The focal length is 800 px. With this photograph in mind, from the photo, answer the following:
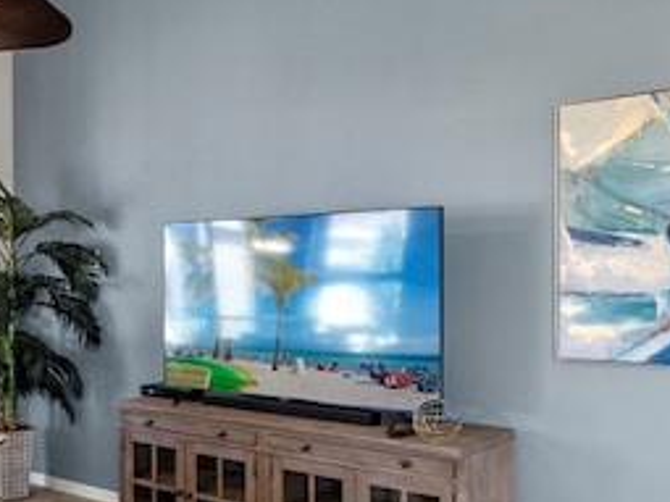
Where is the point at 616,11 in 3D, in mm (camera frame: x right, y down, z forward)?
(994, -884, 3341)

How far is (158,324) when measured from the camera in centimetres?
451

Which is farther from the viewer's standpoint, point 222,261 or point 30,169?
point 30,169

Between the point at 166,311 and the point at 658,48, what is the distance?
7.76 feet

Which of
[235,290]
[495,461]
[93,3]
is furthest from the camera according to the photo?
[93,3]

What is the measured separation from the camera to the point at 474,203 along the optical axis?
3.57 m

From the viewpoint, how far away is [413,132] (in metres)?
3.73

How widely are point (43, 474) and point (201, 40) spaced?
2944mm

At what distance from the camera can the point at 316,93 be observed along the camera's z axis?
13.1ft

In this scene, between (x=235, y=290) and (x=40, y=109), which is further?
(x=40, y=109)

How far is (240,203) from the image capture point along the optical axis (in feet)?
13.8

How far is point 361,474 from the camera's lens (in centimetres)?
318

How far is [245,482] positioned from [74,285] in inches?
74.8

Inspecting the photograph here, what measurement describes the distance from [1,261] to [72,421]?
1.16 m

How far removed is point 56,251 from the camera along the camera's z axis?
4718 millimetres

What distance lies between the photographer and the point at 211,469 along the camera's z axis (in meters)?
3.55

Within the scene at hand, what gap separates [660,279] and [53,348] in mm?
3450

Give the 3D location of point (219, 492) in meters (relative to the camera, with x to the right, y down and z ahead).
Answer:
(-0.52, 1.07, 3.51)

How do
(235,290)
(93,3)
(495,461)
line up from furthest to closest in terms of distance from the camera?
(93,3) → (235,290) → (495,461)

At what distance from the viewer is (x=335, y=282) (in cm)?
350

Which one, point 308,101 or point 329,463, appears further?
point 308,101

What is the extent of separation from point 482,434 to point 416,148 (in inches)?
49.3

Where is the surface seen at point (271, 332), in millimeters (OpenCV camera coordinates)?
(-303, 371, 3663)
